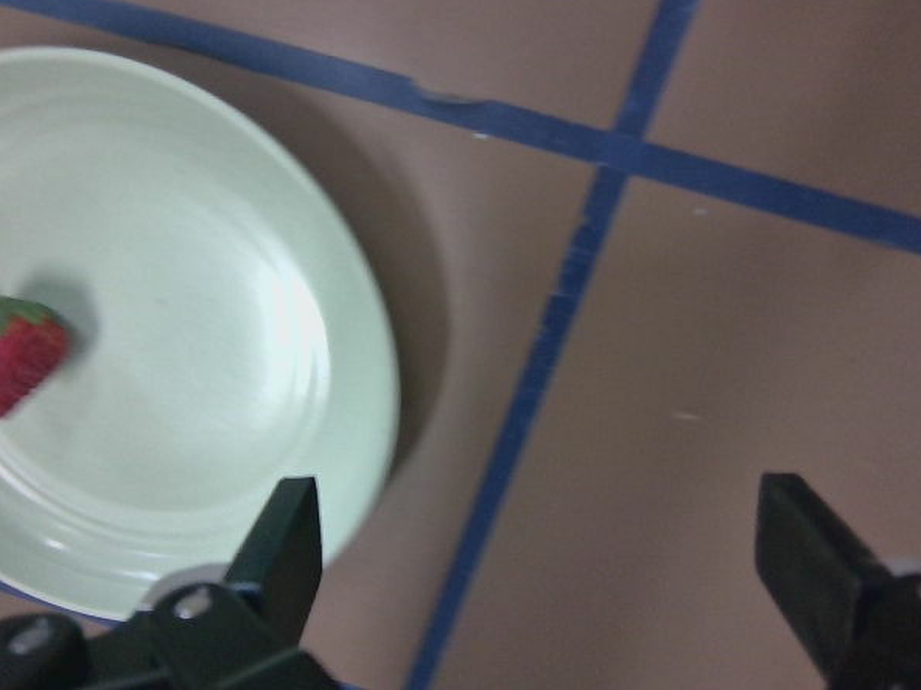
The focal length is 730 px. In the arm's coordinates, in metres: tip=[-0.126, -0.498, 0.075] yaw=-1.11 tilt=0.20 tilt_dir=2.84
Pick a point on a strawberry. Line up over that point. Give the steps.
Strawberry: at (21, 336)
Spot straight below the gripper: (557, 356)
Gap right in the picture ~ -0.162 m
Gap up in the picture ~ 0.013 m
Picture right, in the arm's axes = (cos(yaw), sin(yaw)) = (cos(-1.11), sin(-1.11)) = (0.445, -0.896)
Picture up, in the arm's axes = (-sin(yaw), cos(yaw)) = (0.896, 0.445)
Move = gap right * picture right + gap up * picture up = -0.162 * (0.445, -0.896) + 0.013 * (0.896, 0.445) = (-0.060, 0.151) m
Target = tip + move = (-0.126, -0.498) + (-0.060, 0.151) = (-0.186, -0.347) m
Length of the move = sqrt((-0.060)**2 + 0.151**2) = 0.162 m
Lined up already (within 0.02 m)? 0.162 >= 0.02, so no
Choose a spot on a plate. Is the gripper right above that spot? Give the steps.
Plate: at (231, 367)
Spot straight below the gripper: (557, 356)
Gap right in the picture ~ -0.107 m
Gap up in the picture ~ -0.005 m
Picture right, in the arm's axes = (cos(yaw), sin(yaw)) = (cos(-1.11), sin(-1.11)) = (0.445, -0.896)
Picture up, in the arm's axes = (-sin(yaw), cos(yaw)) = (0.896, 0.445)
Move = gap right * picture right + gap up * picture up = -0.107 * (0.445, -0.896) + (-0.005) * (0.896, 0.445) = (-0.052, 0.094) m
Target = tip + move = (-0.126, -0.498) + (-0.052, 0.094) = (-0.178, -0.404) m
Length of the move = sqrt((-0.052)**2 + 0.094**2) = 0.107 m
Lined up (within 0.02 m)? 0.107 >= 0.02, so no
